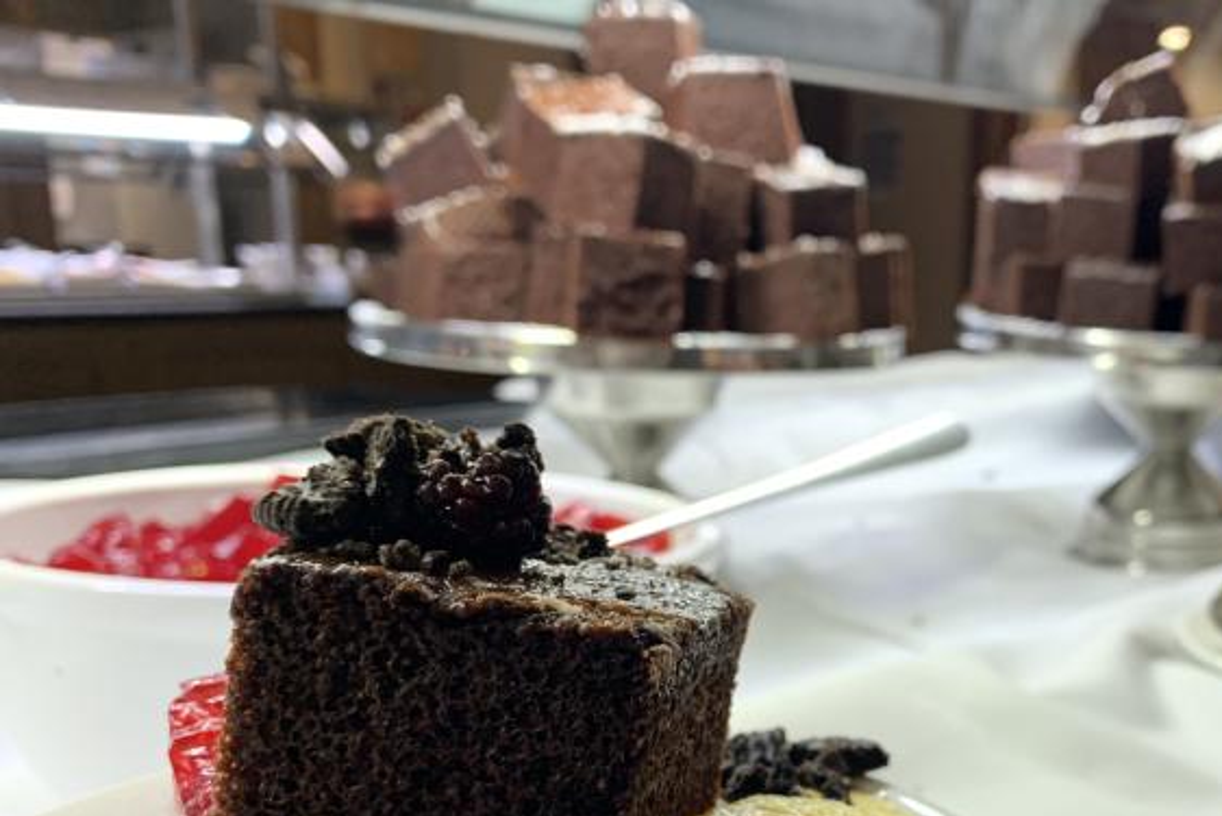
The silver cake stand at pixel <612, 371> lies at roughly 103 cm from the camera.
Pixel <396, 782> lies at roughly 58 cm from the camera.
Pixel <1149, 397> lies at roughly 118 cm from the camera.
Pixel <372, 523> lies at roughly 59 cm from the camera.
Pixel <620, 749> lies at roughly 57 cm from the camera.
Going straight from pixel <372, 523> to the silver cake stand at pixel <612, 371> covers 46 cm.
